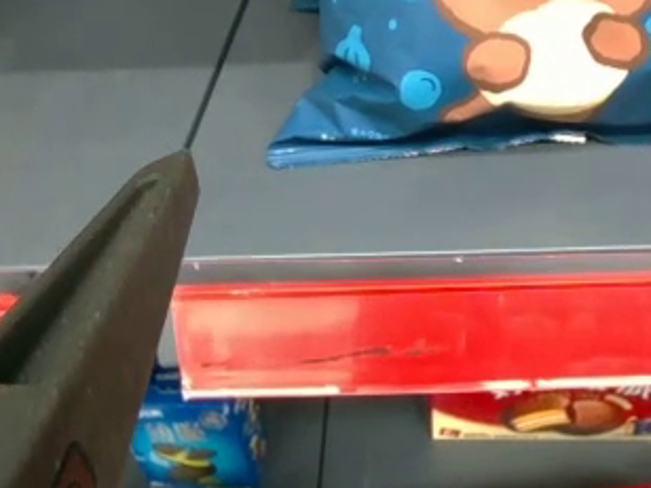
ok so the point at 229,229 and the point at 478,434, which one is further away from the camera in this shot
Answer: the point at 478,434
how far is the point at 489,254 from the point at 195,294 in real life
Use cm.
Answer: 10.1 centimeters
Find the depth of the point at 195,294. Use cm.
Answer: 24.4 centimeters
